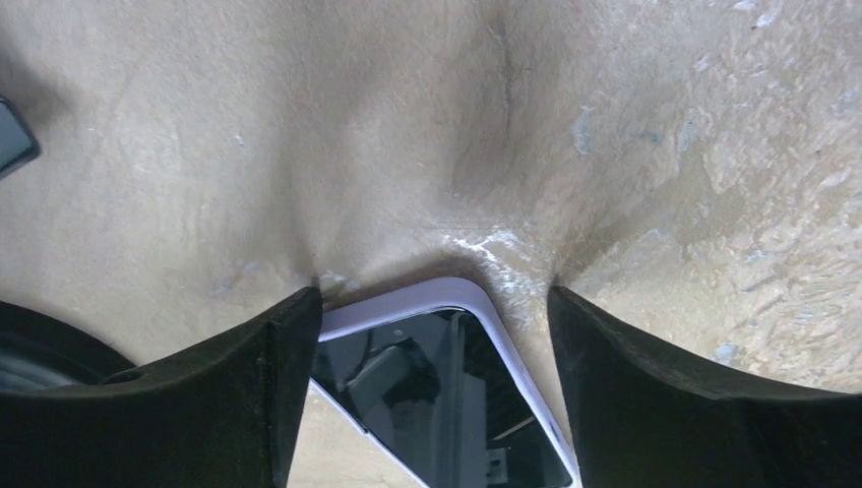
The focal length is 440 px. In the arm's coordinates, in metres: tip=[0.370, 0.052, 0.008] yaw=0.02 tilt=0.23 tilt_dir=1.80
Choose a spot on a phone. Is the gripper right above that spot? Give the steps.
Phone: pixel (420, 373)
Where the gripper would land: (434, 296)
Offset right in the image ≈ -0.005 m
Offset up in the image ≈ -0.029 m
Image right, in the arm's axes = (cos(yaw), sin(yaw)) = (cos(0.02), sin(0.02)) = (1.000, 0.020)
Image up, in the arm's axes = (-sin(yaw), cos(yaw)) = (-0.020, 1.000)
Move = offset right * image right + offset up * image up = -0.005 * (1.000, 0.020) + (-0.029) * (-0.020, 1.000) = (-0.004, -0.029) m
Goal = tip + move = (0.370, 0.052) + (-0.004, -0.029) = (0.366, 0.023) m
Distance to move = sqrt((-0.004)^2 + (-0.029)^2) = 0.029 m
Lined up (within 0.02 m)? 0.029 >= 0.02, so no
